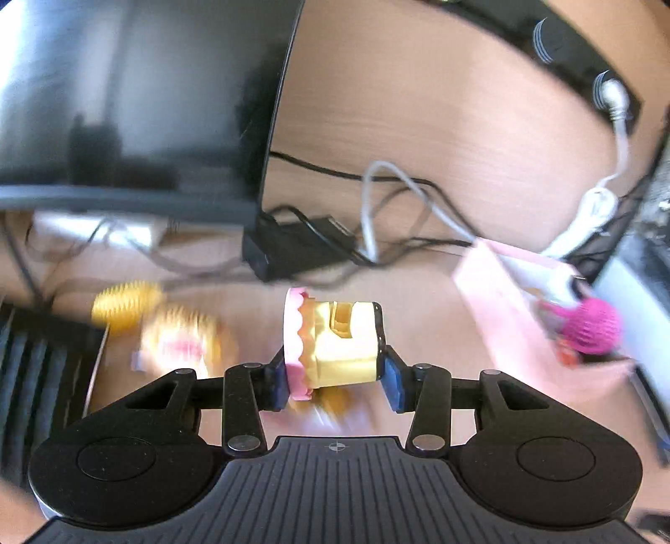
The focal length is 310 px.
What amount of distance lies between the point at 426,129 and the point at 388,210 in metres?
0.11

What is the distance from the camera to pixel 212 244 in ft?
1.03

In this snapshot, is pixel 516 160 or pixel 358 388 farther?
pixel 516 160

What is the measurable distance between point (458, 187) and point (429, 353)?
8.59 inches

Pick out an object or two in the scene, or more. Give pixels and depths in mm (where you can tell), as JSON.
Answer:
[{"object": "yellow coil toy", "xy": [126, 308], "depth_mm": 187}, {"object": "black power brick", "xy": [293, 251], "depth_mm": 297}, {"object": "keyboard", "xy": [38, 360]}, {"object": "monitor", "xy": [126, 105], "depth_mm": 144}]

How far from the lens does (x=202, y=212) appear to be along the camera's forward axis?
0.635 feet

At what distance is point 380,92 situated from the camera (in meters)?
0.28

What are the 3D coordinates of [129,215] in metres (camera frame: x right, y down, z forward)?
(-0.147, -0.043, 0.184)

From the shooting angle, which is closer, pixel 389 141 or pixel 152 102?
pixel 152 102

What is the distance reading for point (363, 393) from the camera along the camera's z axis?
0.744 ft

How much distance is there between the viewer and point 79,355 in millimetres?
140

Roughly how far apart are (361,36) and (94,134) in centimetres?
25.3

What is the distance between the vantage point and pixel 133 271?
0.25m

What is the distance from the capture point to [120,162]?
0.535 ft

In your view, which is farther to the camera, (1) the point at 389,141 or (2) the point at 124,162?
(1) the point at 389,141

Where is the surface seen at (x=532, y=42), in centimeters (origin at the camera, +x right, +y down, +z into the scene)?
(22.0, -26.4, 22.4)

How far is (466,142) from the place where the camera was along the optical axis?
0.33m

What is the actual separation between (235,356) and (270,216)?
6.79 inches
